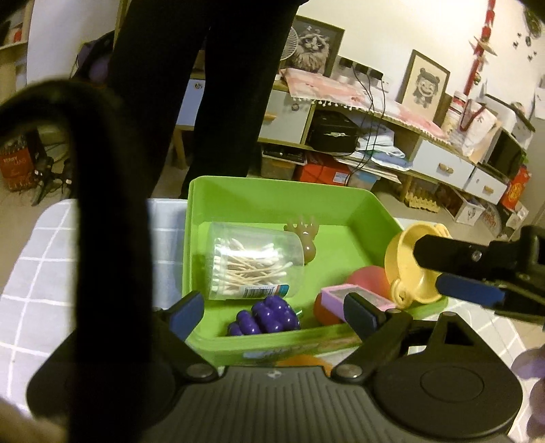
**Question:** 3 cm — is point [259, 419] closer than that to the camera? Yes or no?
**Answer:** No.

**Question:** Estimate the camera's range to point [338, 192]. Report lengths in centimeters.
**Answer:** 33.4 cm.

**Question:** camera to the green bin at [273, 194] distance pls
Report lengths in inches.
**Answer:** 12.4 in.

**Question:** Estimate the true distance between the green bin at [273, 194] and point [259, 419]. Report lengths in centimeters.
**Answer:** 28.6 cm.

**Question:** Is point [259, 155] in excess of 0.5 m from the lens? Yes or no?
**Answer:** Yes.

